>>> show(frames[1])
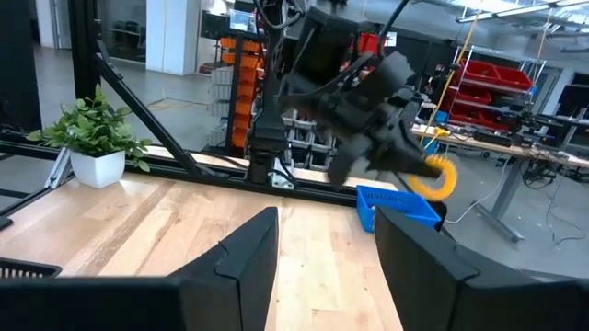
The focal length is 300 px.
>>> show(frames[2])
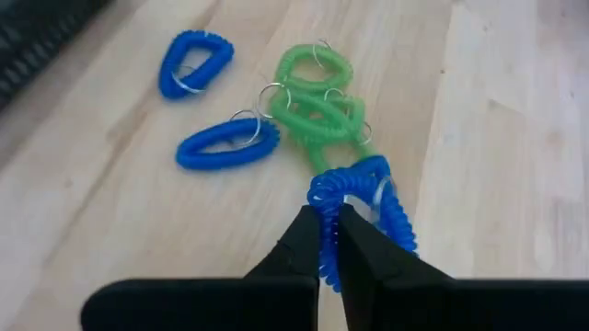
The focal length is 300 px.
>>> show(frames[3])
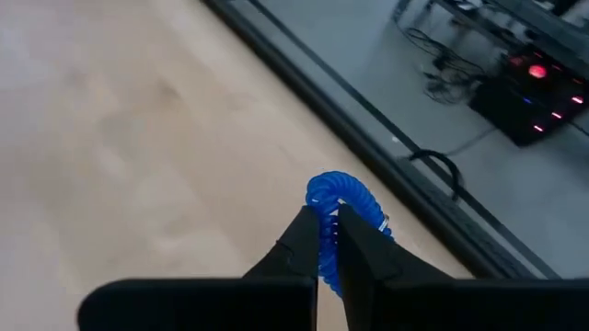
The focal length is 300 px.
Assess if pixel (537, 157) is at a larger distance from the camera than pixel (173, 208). Yes
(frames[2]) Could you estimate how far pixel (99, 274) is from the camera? From where the picture was taken, pixel (99, 274) is about 6.1 inches away.
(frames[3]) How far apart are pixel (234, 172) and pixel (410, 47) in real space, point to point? As the crow flies, pixel (234, 172) to pixel (410, 47) is 92.8 inches.
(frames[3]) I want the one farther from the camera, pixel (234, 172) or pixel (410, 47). Comparing pixel (234, 172) with pixel (410, 47), the object at greater depth is pixel (410, 47).
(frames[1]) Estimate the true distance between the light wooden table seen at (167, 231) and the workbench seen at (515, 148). The light wooden table seen at (167, 231) and the workbench seen at (515, 148) sit about 103.9 inches from each other.
